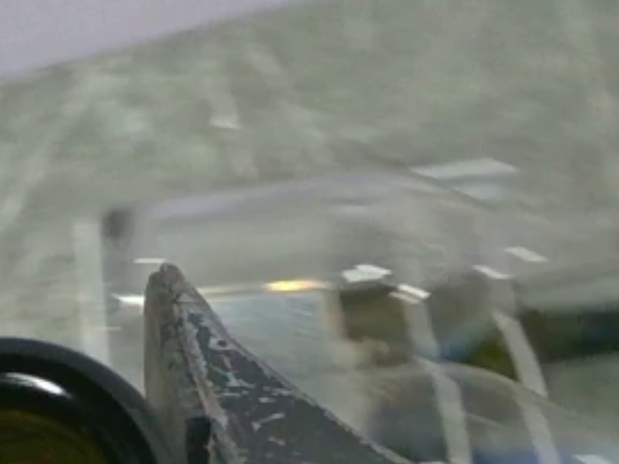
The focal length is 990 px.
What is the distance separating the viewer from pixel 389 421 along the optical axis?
389 millimetres

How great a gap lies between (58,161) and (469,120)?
0.904ft

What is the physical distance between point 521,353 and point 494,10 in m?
0.32

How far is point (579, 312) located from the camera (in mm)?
550

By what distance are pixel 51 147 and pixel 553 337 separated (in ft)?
1.12

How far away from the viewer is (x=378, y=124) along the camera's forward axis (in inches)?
26.63

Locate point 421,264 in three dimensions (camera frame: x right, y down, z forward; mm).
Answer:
(46, 13, 455)

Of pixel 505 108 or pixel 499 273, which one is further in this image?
pixel 505 108

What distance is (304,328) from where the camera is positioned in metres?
0.41

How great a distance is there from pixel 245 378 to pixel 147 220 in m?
0.33

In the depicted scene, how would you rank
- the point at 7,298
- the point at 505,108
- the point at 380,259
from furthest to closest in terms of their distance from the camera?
1. the point at 505,108
2. the point at 7,298
3. the point at 380,259

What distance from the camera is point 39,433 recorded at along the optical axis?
0.10 meters

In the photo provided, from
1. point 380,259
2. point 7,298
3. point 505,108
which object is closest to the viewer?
point 380,259

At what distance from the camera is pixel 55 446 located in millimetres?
98

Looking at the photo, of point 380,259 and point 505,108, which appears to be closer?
point 380,259

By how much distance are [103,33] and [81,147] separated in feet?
0.32

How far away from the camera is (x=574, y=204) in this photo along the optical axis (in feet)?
2.12

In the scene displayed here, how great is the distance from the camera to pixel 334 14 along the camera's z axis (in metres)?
0.73

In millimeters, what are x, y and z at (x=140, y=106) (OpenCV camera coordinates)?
(-120, -89, 686)

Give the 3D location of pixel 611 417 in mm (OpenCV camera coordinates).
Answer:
(155, 97, 578)

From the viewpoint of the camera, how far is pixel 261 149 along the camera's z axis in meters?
0.67

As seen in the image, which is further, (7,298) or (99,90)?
(99,90)

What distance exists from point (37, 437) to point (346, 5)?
26.11 inches
